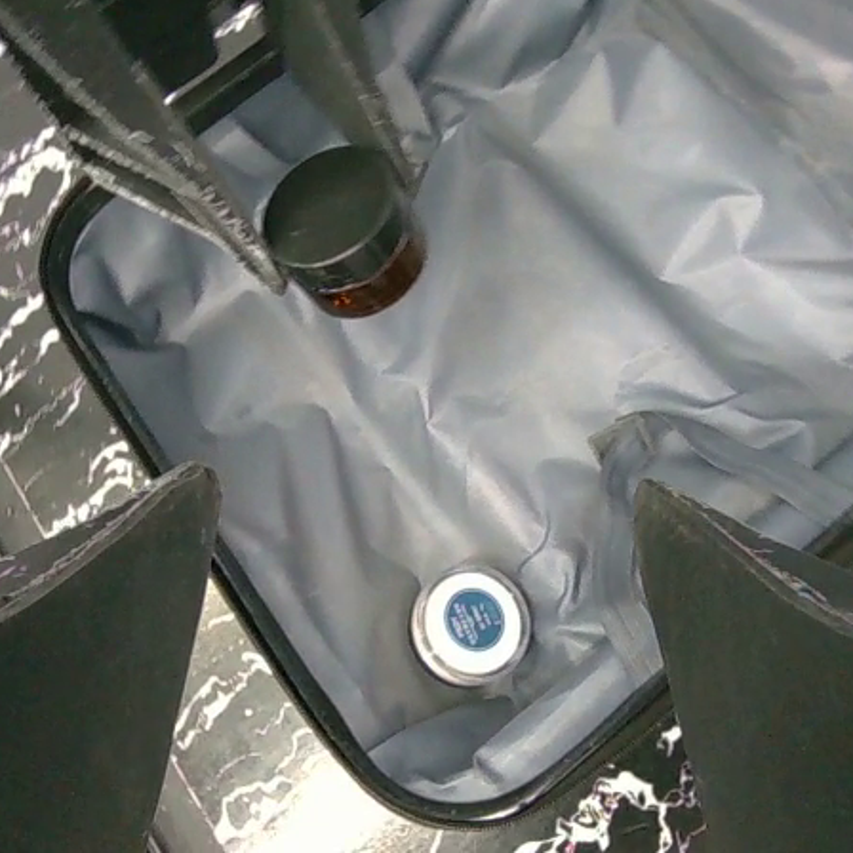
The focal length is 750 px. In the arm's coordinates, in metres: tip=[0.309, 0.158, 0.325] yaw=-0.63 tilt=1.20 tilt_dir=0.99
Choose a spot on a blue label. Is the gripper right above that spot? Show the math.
Blue label: pixel (471, 625)
Where the gripper would land: (485, 601)
Error right in the picture ~ -0.008 m
Error up in the picture ~ -0.012 m
Picture right, in the arm's axes = (cos(yaw), sin(yaw)) = (cos(-0.63), sin(-0.63)) = (0.808, -0.589)
Picture up, in the arm's axes = (-sin(yaw), cos(yaw)) = (0.589, 0.808)
Move = error right * picture right + error up * picture up = -0.008 * (0.808, -0.589) + (-0.012) * (0.589, 0.808) = (-0.014, -0.005) m
New position = tip + move = (0.309, 0.158) + (-0.014, -0.005) = (0.295, 0.153) m
Length of the move = sqrt((-0.014)**2 + (-0.005)**2) = 0.015 m
Lined up (within 0.02 m)? 0.015 < 0.02, so yes
